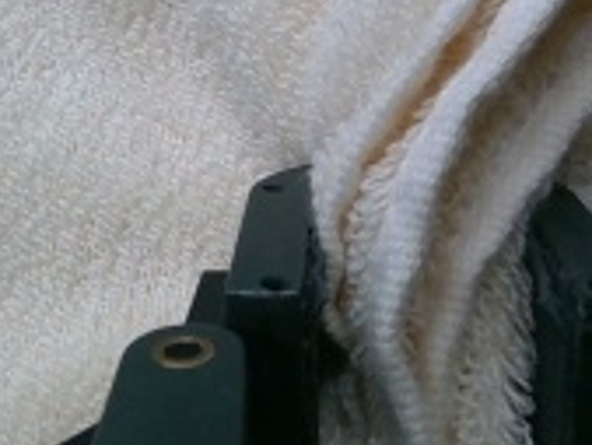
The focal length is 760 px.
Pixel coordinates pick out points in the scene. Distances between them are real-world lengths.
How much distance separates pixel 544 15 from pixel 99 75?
0.065 meters

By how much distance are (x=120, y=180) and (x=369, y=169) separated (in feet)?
0.134

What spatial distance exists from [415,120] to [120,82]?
1.93 inches

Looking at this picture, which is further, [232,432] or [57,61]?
[57,61]

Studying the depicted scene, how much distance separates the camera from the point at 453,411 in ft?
0.270

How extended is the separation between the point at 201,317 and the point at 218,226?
0.020 m

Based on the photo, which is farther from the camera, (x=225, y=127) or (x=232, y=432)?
(x=225, y=127)

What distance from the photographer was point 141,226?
105 mm

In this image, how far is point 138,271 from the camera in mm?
103

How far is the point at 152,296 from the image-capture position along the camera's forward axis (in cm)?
10.1

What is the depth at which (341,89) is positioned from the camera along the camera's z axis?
0.088 metres

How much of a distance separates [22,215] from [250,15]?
0.044 meters

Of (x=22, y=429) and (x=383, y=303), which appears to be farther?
(x=22, y=429)

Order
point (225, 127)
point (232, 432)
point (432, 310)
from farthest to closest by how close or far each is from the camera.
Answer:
point (225, 127) > point (432, 310) > point (232, 432)

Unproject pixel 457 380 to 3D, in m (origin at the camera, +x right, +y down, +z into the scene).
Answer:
(0.017, 0.017, 0.082)

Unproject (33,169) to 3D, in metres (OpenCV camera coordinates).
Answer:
(-0.038, -0.008, 0.112)

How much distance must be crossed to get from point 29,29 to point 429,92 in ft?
0.224

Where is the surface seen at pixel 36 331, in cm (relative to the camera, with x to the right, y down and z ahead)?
(-3.5, 1.4, 10.5)

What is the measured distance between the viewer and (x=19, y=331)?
0.106 meters

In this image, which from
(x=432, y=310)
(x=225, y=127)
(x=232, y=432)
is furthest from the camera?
(x=225, y=127)

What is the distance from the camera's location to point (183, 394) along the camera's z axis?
0.066m

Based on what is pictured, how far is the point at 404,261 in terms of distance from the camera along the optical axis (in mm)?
78

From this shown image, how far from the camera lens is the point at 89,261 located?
4.18 inches
